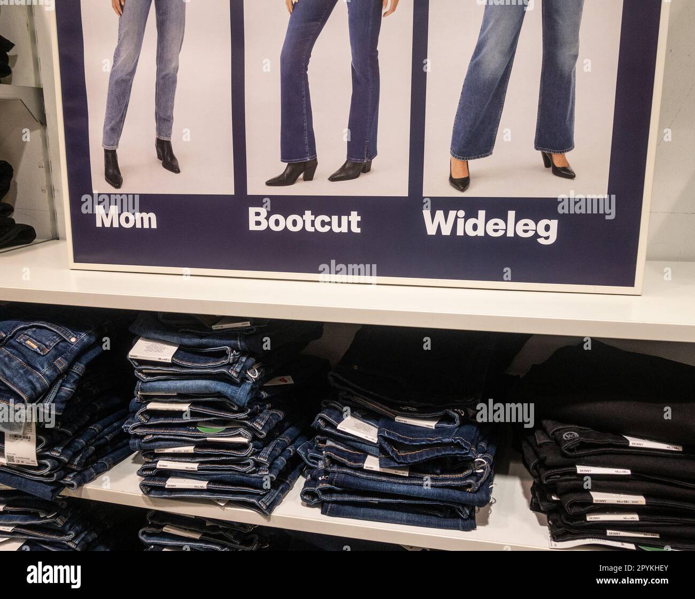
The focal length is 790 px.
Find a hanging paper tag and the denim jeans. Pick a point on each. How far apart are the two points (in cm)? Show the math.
Hanging paper tag: pixel (153, 350), depth ≈ 127.8 cm
Denim jeans: pixel (229, 337), depth ≈ 125.4 cm
Offset across the image ≈ 12.8 cm
Depth offset = 127.8 - 125.4 = 2.4 cm
Distance = √(offset across the image² + depth offset²) = √(12.8² + 2.4²) = 13.0 cm
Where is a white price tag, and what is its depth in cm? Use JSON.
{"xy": [589, 543], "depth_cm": 114.9}
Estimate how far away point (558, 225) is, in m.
1.22
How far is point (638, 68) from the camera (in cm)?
115.9
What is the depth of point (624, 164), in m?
1.19
